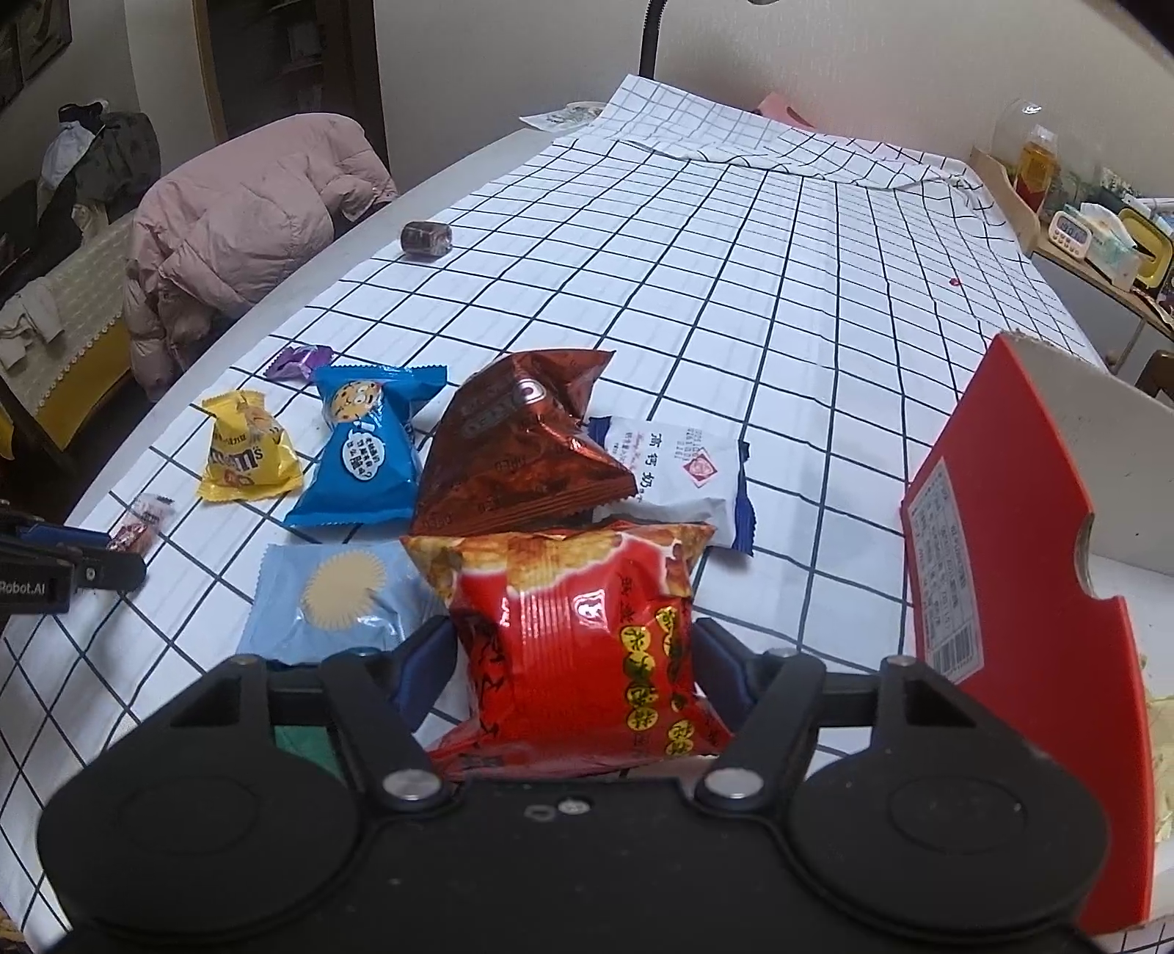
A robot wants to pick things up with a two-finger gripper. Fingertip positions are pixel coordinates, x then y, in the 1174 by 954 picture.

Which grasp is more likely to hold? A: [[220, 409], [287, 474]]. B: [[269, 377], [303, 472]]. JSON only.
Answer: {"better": "A", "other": "slips"}

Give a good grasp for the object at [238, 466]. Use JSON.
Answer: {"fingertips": [[190, 443], [309, 443]]}

